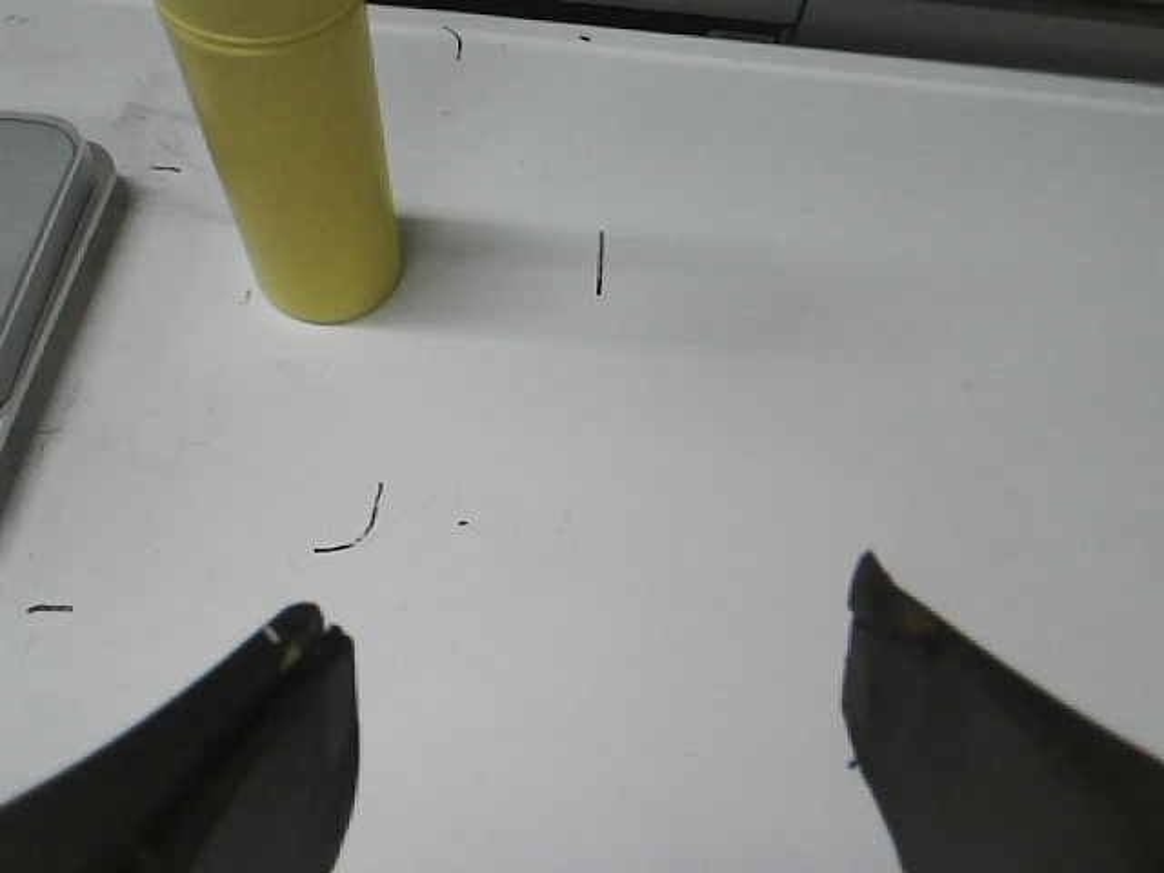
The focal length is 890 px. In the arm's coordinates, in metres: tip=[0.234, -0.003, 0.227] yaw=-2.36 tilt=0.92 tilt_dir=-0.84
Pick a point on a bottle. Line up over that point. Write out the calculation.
Bottle: pixel (277, 71)
Going straight down, the gripper lands at: (561, 854)
Error right in the picture ~ -0.090 m
Error up in the picture ~ 0.199 m
Picture right, in the arm's axes = (cos(yaw), sin(yaw)) = (cos(-2.36), sin(-2.36)) = (-0.710, -0.704)
Picture up, in the arm's axes = (-sin(yaw), cos(yaw)) = (0.704, -0.710)
Move = error right * picture right + error up * picture up = -0.090 * (-0.710, -0.704) + 0.199 * (0.704, -0.710) = (0.204, -0.078) m
New position = tip + move = (0.234, -0.003) + (0.204, -0.078) = (0.438, -0.081) m
Distance to move = sqrt(0.204**2 + (-0.078)**2) = 0.218 m
Lined up before moving (within 0.02 m)? 0.218 >= 0.02, so no
